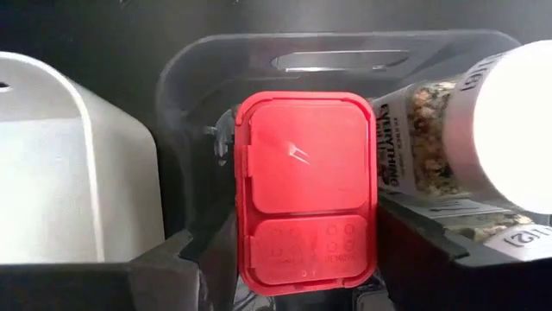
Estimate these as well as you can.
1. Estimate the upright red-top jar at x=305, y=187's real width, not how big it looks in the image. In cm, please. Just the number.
4.5
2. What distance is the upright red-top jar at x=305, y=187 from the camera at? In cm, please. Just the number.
8.7
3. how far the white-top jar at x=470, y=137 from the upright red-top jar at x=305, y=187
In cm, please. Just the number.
4.5
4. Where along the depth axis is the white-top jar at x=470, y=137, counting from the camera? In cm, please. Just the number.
7.0
